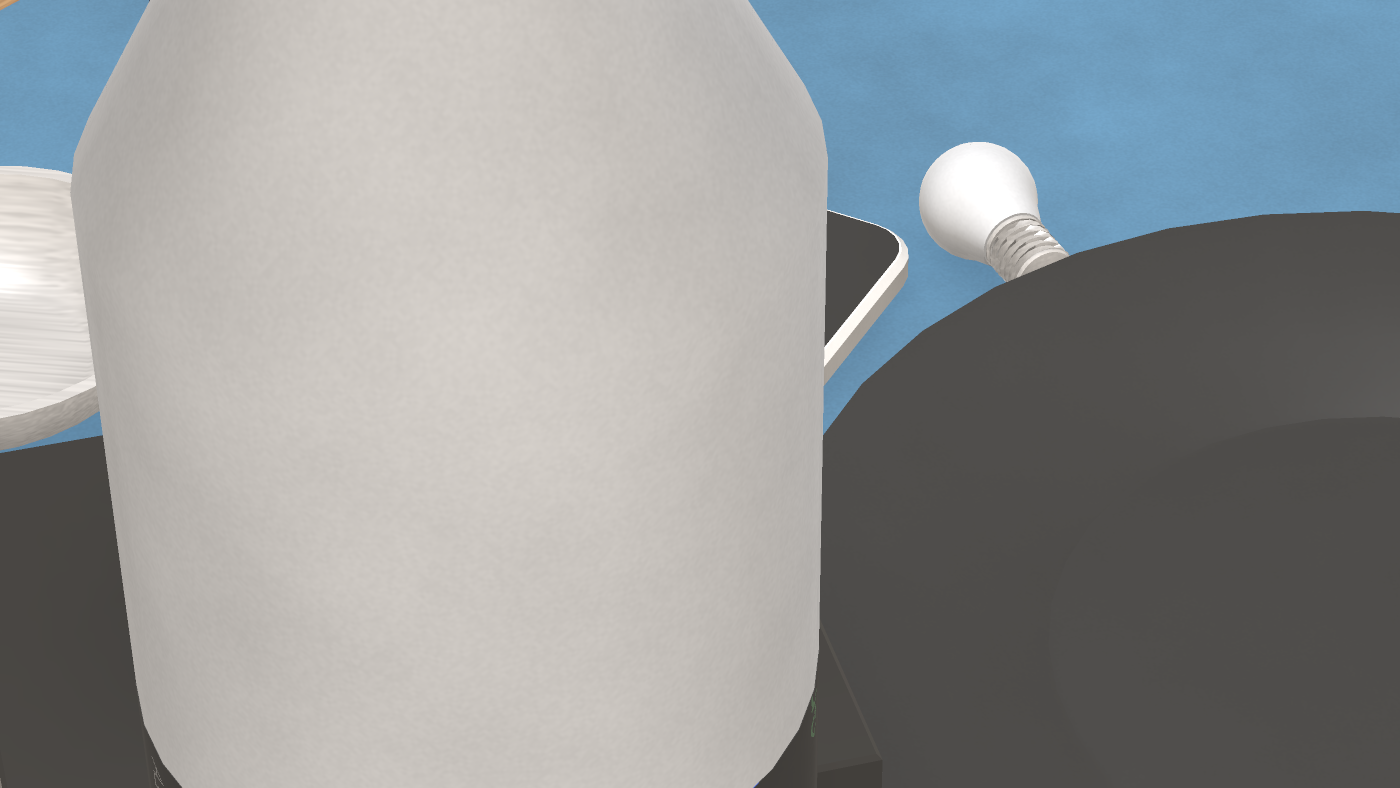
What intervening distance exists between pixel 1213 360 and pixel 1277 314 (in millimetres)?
19

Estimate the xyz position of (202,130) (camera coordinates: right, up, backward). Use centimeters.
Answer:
(-5.4, 2.9, -41.6)

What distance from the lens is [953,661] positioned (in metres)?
0.70

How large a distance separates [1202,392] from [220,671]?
356 millimetres

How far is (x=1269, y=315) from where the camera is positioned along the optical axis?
78.1 cm

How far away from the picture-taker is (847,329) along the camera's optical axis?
0.79m

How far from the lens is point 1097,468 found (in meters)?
0.75

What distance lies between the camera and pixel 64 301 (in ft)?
2.62

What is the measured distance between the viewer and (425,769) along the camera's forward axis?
44.7 centimetres

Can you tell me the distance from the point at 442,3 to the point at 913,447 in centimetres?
35.2

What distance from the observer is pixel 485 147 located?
0.41 m

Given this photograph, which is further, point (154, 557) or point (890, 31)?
point (890, 31)

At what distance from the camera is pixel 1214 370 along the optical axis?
0.77 metres

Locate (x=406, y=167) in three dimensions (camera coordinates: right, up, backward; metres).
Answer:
(-0.031, 0.024, -0.407)

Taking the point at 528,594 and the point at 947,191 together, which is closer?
the point at 528,594

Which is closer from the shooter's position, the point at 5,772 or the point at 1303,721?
the point at 5,772

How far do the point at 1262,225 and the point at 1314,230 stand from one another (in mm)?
11
